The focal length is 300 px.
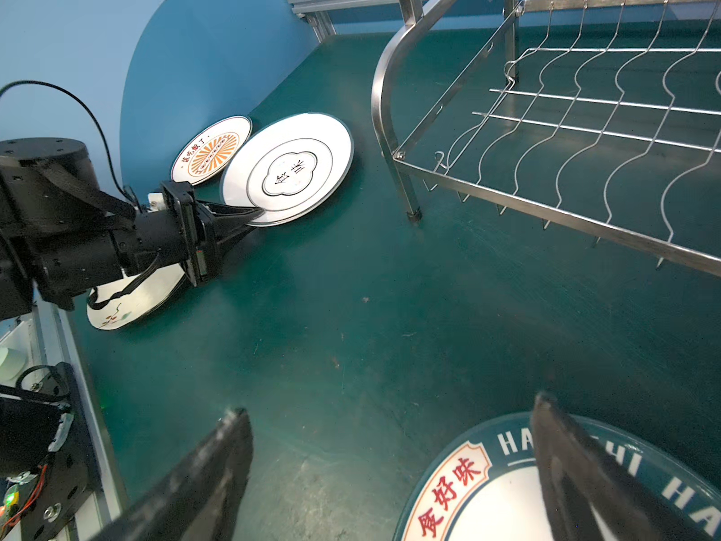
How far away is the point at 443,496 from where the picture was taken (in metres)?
0.20

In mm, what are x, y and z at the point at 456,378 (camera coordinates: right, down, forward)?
(77, 79, 240)

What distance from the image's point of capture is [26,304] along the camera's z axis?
0.894ft

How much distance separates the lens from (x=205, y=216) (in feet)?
1.08

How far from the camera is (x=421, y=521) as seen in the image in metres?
0.19

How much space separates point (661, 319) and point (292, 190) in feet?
1.34

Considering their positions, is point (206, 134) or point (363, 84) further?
point (206, 134)

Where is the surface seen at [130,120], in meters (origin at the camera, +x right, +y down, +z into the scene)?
(-0.405, -0.249, 0.553)

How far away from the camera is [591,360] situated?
208 millimetres

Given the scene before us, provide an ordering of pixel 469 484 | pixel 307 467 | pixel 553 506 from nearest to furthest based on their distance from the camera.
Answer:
pixel 553 506 < pixel 469 484 < pixel 307 467

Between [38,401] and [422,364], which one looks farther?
[38,401]

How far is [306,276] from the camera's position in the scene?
1.169ft

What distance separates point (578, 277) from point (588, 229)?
0.249 feet

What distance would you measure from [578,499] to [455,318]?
0.19 m

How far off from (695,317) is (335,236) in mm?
320

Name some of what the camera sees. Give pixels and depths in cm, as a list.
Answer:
- gold-ringed plate [287,171]: 46.2 cm
- lettered plate [478,515]: 19.2 cm

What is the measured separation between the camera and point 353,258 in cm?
34.2

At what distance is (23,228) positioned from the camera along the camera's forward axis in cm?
25.6
